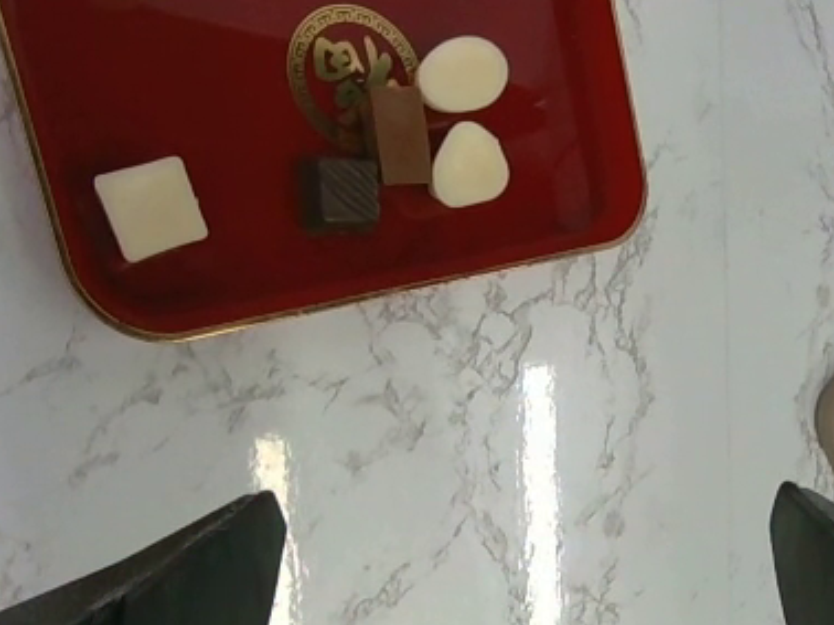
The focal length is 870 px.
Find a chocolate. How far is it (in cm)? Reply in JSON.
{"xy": [393, 109], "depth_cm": 31.8}
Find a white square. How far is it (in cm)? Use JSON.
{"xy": [153, 208], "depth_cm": 26.9}
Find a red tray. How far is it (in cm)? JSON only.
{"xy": [197, 65], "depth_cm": 29.4}
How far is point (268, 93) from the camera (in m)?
0.31
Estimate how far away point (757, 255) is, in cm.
46.0
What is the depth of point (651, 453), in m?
0.42
